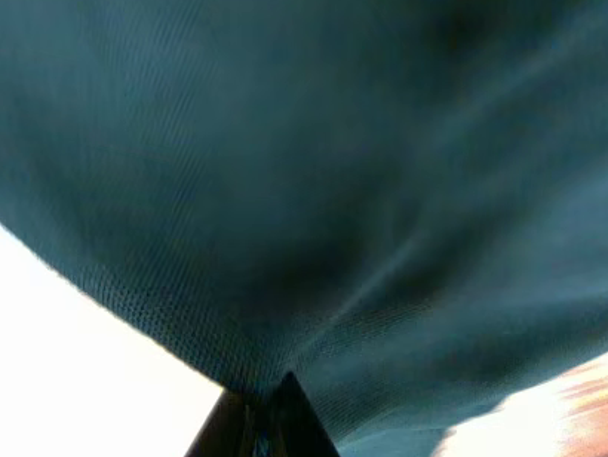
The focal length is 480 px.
| lateral and vertical fingertip move to the cloth located at (371, 163) | 1.2 inches to the right, then 1.0 inches up |
| forward reach from the fingertips to the cloth located at (371, 163) | 2.4 inches |
